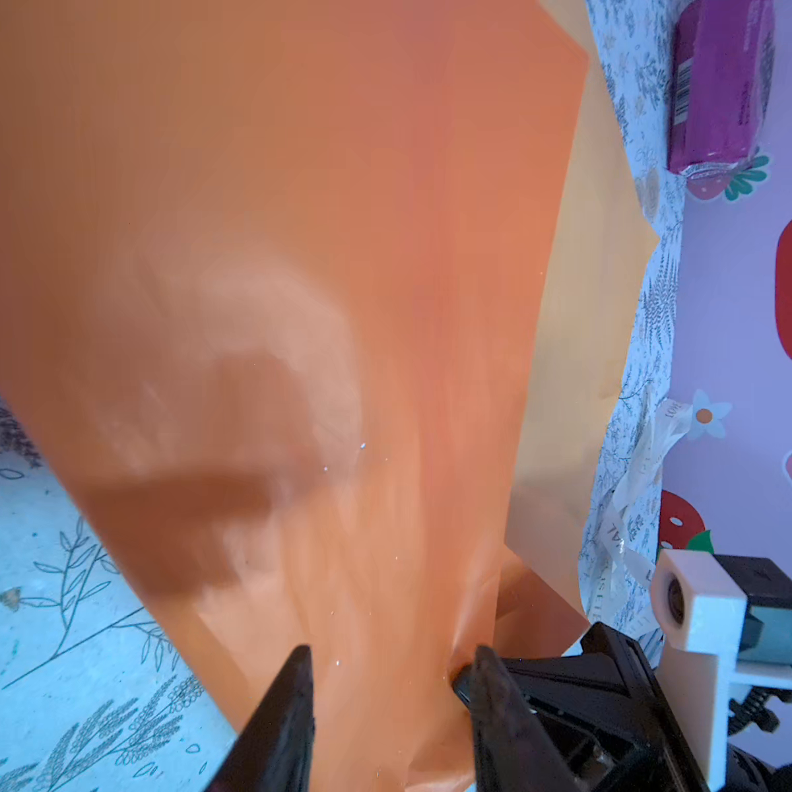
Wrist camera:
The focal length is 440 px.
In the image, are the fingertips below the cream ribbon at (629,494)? yes
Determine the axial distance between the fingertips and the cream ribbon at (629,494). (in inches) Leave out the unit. 12.1
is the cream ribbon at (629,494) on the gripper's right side yes
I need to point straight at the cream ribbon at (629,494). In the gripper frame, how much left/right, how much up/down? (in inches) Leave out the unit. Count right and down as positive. 9.7, 7.3
